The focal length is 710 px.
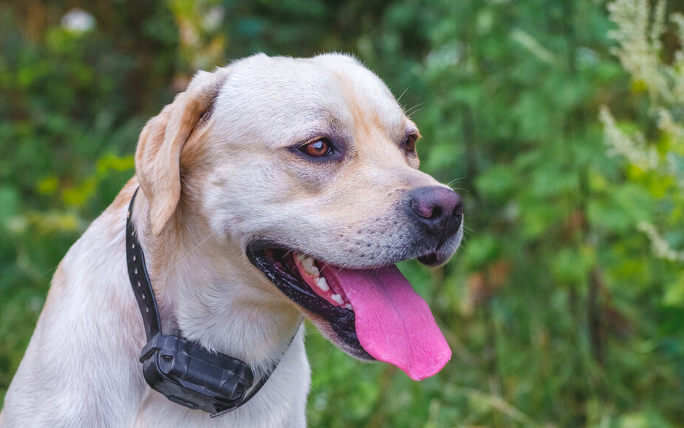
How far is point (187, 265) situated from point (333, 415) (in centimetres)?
161

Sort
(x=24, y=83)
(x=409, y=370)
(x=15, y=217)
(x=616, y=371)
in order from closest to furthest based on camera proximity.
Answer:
(x=409, y=370) < (x=616, y=371) < (x=15, y=217) < (x=24, y=83)

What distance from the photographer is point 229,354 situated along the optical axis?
2.31 meters

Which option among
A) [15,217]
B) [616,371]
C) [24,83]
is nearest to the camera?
[616,371]

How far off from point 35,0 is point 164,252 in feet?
21.8

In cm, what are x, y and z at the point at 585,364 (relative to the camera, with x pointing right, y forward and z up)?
(132, 385, -82)

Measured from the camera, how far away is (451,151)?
13.2 feet

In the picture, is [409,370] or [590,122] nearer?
[409,370]

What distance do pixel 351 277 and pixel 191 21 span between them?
11.8 feet

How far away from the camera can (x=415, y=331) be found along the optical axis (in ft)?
7.29

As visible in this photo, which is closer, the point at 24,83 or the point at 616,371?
the point at 616,371

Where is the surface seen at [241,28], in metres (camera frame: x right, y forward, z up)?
(-0.99, 6.97, 1.83)

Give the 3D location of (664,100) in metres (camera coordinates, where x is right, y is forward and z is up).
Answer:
(1.74, 3.85, 0.62)

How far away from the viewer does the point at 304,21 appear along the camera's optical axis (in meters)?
7.80

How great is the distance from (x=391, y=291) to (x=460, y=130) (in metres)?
2.07

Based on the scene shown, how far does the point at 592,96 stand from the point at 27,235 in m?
3.84

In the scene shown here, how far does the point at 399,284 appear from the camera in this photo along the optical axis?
2.32 m

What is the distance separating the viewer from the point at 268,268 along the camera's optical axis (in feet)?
7.33

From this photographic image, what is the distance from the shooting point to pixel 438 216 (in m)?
2.16

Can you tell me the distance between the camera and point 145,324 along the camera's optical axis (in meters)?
2.15

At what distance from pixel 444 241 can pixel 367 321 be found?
354mm

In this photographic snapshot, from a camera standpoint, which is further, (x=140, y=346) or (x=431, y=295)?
(x=431, y=295)

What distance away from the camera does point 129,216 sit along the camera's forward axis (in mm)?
2309
